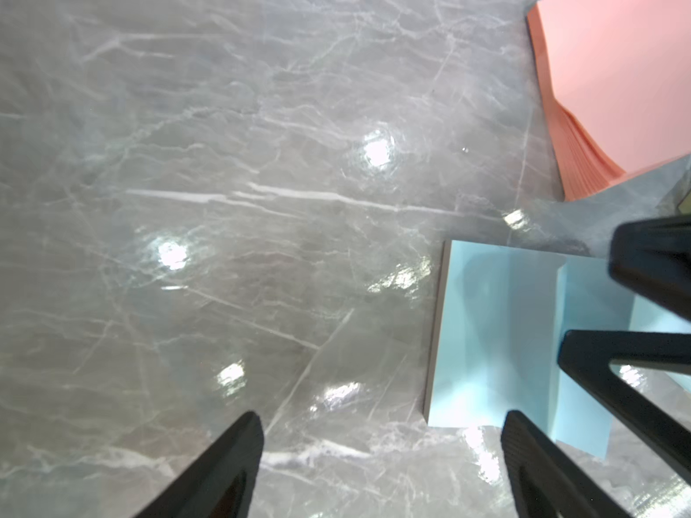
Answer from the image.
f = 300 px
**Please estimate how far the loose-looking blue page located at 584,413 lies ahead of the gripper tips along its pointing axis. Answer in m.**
0.021 metres.

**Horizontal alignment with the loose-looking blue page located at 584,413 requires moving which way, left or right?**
Right.

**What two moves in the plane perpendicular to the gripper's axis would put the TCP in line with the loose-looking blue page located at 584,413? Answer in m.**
Right: 0.084 metres, then down: 0.022 metres.

